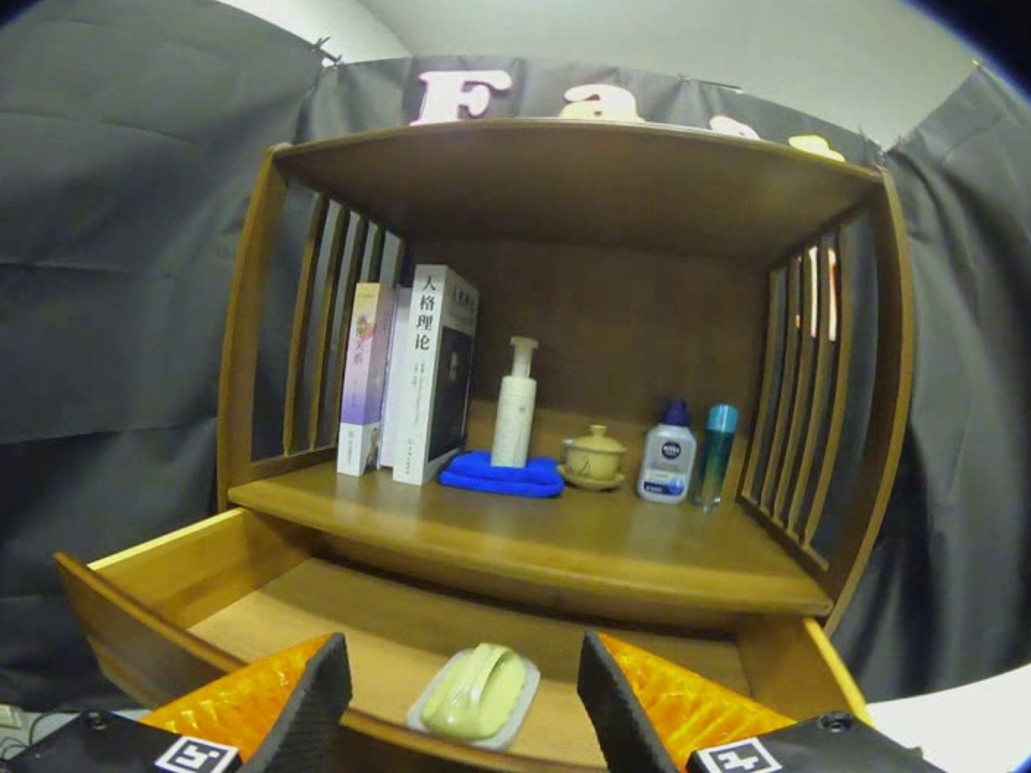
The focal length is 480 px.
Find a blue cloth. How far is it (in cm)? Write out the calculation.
Pixel: (534, 481)
Endpoints: (444, 468), (562, 480)
Size in the image = √((562 − 444)² + (480 − 468)²) = 119 px
Physical size ≈ 12.9 cm
Depth = focal length × physical size ÷ size in the image = 480 × 12.9 ÷ 119 = 52.0 cm
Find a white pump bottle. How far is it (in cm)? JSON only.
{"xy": [515, 386], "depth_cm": 56.0}
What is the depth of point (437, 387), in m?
0.513
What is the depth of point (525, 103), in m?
1.020
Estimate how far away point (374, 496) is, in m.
0.445
